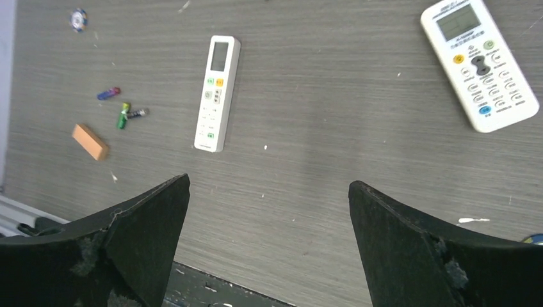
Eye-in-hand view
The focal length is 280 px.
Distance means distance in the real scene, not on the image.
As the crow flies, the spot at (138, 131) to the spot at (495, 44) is 45.8 centimetres.
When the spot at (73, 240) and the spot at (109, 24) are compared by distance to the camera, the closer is the spot at (73, 240).
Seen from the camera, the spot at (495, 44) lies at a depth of 24.4 centimetres.
